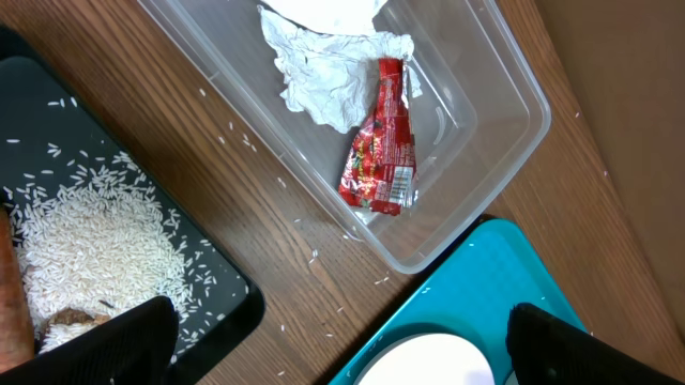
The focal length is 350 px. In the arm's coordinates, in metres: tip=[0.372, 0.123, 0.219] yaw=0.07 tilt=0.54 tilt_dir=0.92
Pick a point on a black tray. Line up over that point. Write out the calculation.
Black tray: at (39, 123)
Going straight down, the gripper lands at: (247, 217)
Offset right in the picture ~ -0.144 m
Offset up in the picture ~ 0.072 m
Picture right, in the arm's axes = (cos(yaw), sin(yaw)) = (cos(0.07), sin(0.07)) = (0.998, 0.070)
Picture up, in the arm's axes = (-sin(yaw), cos(yaw)) = (-0.070, 0.998)
Move = offset right * picture right + offset up * picture up = -0.144 * (0.998, 0.070) + 0.072 * (-0.070, 0.998) = (-0.149, 0.062) m
Target = tip + move = (0.372, 0.123) + (-0.149, 0.062) = (0.223, 0.185) m
Distance to move = sqrt((-0.149)**2 + 0.062**2) = 0.161 m
Lined up already (within 0.02 m)? 0.161 >= 0.02, so no
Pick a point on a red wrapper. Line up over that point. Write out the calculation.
Red wrapper: at (379, 174)
Going straight down, the gripper lands at: (247, 217)
Offset right in the picture ~ 0.112 m
Offset up in the picture ~ 0.038 m
Picture right, in the arm's axes = (cos(yaw), sin(yaw)) = (cos(0.07), sin(0.07)) = (0.998, 0.070)
Picture up, in the arm's axes = (-sin(yaw), cos(yaw)) = (-0.070, 0.998)
Move = offset right * picture right + offset up * picture up = 0.112 * (0.998, 0.070) + 0.038 * (-0.070, 0.998) = (0.109, 0.046) m
Target = tip + move = (0.372, 0.123) + (0.109, 0.046) = (0.481, 0.169) m
Distance to move = sqrt(0.109**2 + 0.046**2) = 0.118 m
Lined up already (within 0.02 m)? 0.118 >= 0.02, so no
